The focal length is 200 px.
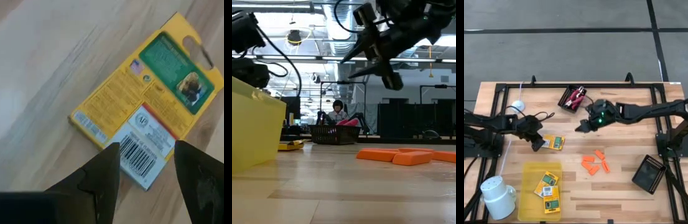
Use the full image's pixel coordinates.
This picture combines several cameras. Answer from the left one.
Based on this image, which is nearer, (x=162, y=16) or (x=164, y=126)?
(x=164, y=126)

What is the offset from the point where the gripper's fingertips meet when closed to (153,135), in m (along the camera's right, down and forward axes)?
(0.008, -0.004, 0.032)

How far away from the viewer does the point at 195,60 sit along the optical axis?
6.18 inches

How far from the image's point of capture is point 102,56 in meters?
0.148

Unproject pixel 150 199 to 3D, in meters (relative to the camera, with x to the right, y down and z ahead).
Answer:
(0.028, 0.063, 0.142)

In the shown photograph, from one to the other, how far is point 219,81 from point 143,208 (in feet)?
0.388

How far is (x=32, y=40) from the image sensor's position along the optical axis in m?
0.137

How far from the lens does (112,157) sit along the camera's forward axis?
8.4 centimetres

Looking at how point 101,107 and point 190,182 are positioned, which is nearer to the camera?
point 190,182

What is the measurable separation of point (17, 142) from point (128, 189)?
7.7 centimetres

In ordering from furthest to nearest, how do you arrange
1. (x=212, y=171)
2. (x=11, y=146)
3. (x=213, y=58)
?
(x=213, y=58)
(x=11, y=146)
(x=212, y=171)

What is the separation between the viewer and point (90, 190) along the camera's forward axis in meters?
0.058

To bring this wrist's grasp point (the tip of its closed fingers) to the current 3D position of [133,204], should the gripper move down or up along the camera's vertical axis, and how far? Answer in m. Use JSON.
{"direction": "down", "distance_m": 0.044}

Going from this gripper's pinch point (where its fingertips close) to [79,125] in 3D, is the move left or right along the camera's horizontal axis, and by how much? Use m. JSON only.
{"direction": "left", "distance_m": 0.041}

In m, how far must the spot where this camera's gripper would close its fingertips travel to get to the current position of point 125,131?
0.030

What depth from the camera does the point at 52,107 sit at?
0.439ft

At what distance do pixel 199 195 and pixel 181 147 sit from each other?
2.6 centimetres

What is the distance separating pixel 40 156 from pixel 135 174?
6.1 centimetres

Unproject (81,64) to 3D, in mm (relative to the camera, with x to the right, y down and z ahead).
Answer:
(-21, -33, 143)

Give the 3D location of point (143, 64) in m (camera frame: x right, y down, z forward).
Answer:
(0.023, -0.034, 0.145)

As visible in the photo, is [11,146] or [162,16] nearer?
[11,146]

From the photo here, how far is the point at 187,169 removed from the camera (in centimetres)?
8.4

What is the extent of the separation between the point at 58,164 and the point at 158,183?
0.072m

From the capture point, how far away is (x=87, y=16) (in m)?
0.149

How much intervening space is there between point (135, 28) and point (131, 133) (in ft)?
0.276

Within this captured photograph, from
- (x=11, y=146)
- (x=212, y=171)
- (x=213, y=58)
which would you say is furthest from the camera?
(x=213, y=58)

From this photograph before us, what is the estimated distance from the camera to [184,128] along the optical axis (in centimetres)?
14.7
